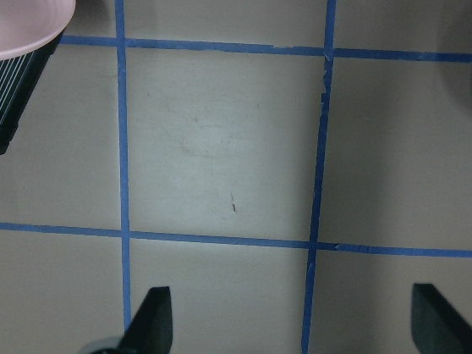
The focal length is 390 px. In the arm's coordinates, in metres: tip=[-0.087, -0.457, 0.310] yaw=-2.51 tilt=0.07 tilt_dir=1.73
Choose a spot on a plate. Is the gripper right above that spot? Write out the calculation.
Plate: at (30, 2)
Spot straight below the gripper: (279, 152)
Gap right in the image: about -0.258 m
Gap up in the image: about 0.171 m
Image right, in the arm's axes = (cos(yaw), sin(yaw)) = (cos(-2.51), sin(-2.51)) = (-0.807, -0.590)
Image up, in the arm's axes = (-sin(yaw), cos(yaw)) = (0.590, -0.807)
Move = gap right * image right + gap up * image up = -0.258 * (-0.807, -0.590) + 0.171 * (0.590, -0.807) = (0.309, 0.014) m
New position = tip + move = (-0.087, -0.457) + (0.309, 0.014) = (0.222, -0.443) m
Length of the move = sqrt(0.309^2 + 0.014^2) = 0.309 m
Lined up (within 0.02 m)? 0.309 >= 0.02, so no
